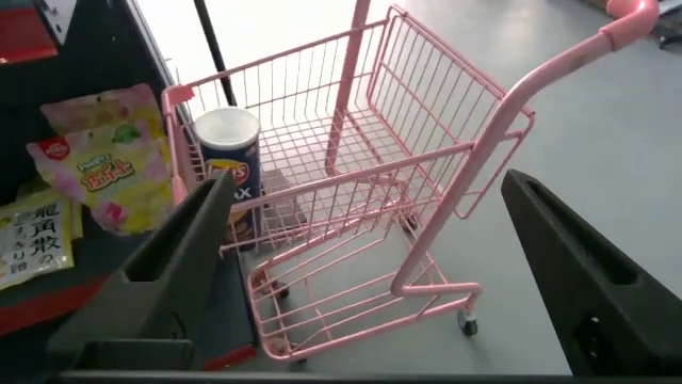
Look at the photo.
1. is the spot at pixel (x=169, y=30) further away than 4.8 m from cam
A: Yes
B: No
B
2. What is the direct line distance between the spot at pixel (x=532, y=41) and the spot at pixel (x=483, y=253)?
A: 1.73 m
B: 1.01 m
A
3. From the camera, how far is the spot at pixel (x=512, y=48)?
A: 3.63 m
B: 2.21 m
B
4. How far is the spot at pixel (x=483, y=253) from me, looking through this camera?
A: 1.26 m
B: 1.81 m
A
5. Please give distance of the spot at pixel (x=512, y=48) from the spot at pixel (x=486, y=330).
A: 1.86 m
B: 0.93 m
A
